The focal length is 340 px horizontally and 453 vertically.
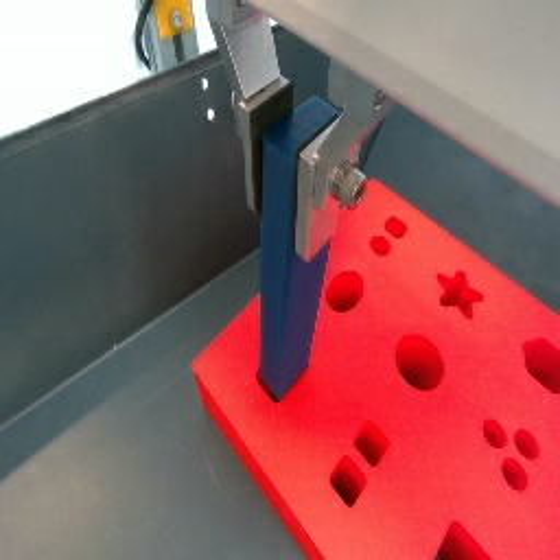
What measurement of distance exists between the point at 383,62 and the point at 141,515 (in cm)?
26.7

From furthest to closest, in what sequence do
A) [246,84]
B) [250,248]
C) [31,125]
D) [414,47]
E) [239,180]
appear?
[250,248] > [239,180] > [31,125] > [246,84] > [414,47]

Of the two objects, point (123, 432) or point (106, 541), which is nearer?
point (106, 541)

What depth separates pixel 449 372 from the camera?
0.808ft

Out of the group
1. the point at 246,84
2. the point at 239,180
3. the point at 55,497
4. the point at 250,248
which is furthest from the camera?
the point at 250,248

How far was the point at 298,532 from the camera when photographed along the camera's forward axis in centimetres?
21.6

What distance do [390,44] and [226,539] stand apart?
25.0 centimetres

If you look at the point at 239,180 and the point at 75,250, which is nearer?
the point at 75,250

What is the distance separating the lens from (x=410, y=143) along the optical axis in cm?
38.7

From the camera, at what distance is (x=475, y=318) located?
0.880 feet

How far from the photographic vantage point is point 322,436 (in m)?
0.225

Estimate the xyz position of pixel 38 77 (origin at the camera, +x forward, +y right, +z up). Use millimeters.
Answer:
(276, -192, 124)

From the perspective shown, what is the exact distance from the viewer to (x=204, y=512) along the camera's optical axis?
0.812ft

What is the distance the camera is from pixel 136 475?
0.259 meters

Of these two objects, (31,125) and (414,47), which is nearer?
(414,47)

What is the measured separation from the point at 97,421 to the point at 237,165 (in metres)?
0.205

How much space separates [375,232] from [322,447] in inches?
6.23

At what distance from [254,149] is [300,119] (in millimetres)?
20

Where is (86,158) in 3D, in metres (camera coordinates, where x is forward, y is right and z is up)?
(0.246, -0.136, 0.066)

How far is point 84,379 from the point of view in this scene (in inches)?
11.63

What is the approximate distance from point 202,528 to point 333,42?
0.248 m

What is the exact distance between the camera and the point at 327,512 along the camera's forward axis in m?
0.203

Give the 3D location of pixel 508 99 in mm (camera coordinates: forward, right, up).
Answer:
(62, 43, 25)
